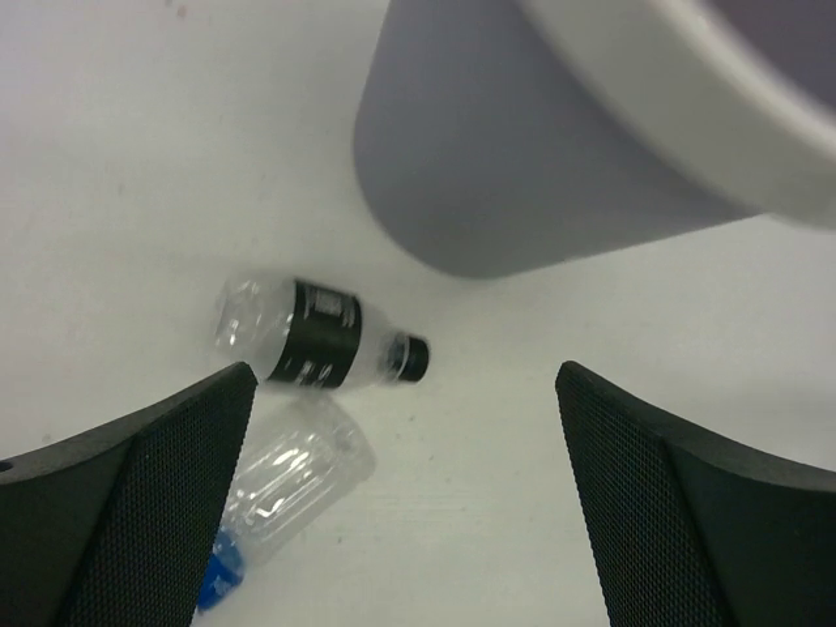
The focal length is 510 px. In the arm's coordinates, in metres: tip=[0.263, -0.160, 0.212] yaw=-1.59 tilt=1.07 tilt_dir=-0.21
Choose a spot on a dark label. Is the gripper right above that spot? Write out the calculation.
Dark label: at (320, 337)
Going straight down, the gripper lands at: (307, 410)
Offset right in the picture: about -0.003 m
Offset up in the picture: about 0.039 m
Picture right, in the arm's axes = (cos(yaw), sin(yaw)) = (cos(-1.59), sin(-1.59)) = (-0.019, -1.000)
Picture up, in the arm's axes = (-sin(yaw), cos(yaw)) = (1.000, -0.019)
Move = offset right * picture right + offset up * picture up = -0.003 * (-0.019, -1.000) + 0.039 * (1.000, -0.019) = (0.039, 0.002) m
New position = tip + move = (0.263, -0.160) + (0.039, 0.002) = (0.302, -0.158) m
Length of the move = sqrt(0.039^2 + 0.002^2) = 0.039 m
Lined up (within 0.02 m)? 0.039 >= 0.02, so no
